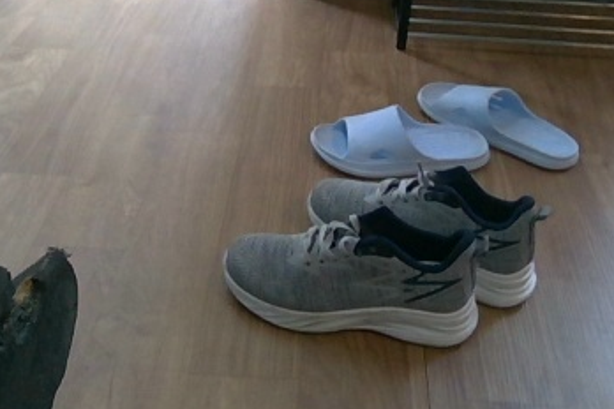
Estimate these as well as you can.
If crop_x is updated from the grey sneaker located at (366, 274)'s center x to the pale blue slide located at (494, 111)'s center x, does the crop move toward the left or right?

right

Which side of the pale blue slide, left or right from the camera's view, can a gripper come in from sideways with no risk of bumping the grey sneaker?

right

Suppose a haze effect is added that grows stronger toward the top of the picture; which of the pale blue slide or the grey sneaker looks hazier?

the pale blue slide

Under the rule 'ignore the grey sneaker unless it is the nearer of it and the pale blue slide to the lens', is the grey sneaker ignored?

no

